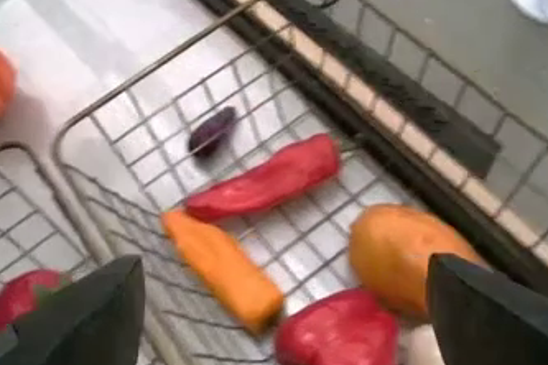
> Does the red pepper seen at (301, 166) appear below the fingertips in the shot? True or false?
false
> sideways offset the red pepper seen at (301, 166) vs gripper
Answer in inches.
right by 1.4 in
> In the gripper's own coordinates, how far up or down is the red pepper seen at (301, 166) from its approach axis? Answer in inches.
down by 2.8 in
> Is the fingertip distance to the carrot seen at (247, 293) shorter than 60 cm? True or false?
true
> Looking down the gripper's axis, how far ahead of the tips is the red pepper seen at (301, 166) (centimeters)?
28.7 cm
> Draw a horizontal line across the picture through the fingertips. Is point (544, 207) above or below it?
above
